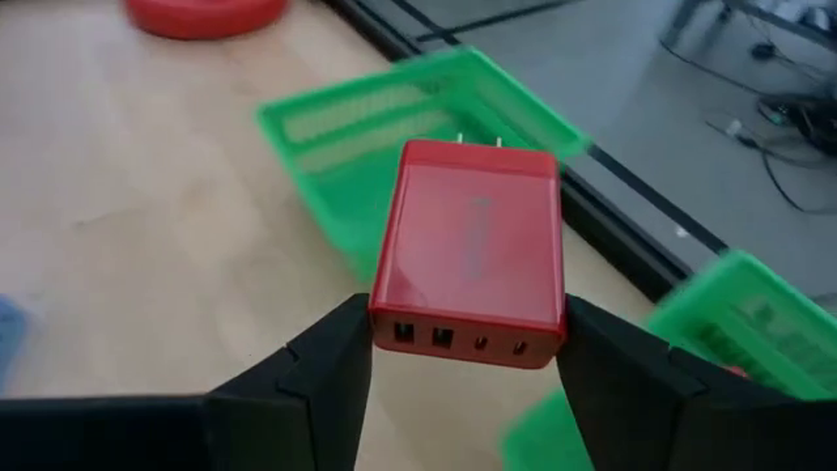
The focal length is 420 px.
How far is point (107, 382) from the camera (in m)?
0.197
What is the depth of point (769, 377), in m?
0.191
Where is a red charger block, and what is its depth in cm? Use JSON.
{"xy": [466, 300], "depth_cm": 10.2}
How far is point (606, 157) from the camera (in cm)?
160.1
